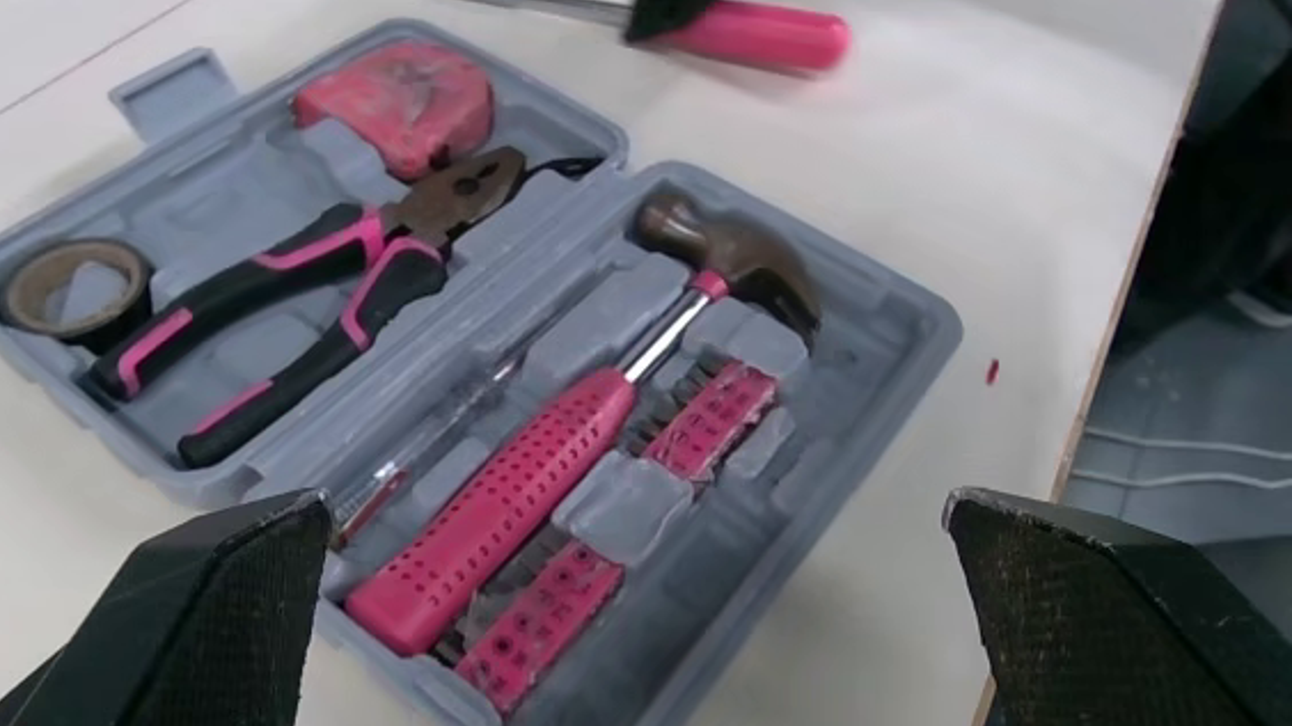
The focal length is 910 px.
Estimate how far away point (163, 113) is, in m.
0.308
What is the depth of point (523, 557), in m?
0.233
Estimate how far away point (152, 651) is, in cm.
6.3
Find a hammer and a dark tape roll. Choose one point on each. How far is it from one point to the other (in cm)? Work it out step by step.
Hammer: pixel (413, 598), depth ≈ 21.8 cm
Dark tape roll: pixel (51, 266), depth ≈ 27.8 cm
Gap across the image ≈ 15.4 cm
Depth gap = 27.8 − 21.8 = 6.0 cm
Distance = √(gap across the image² + depth gap²) = √(15.4² + 6.0²) = 16.5 cm
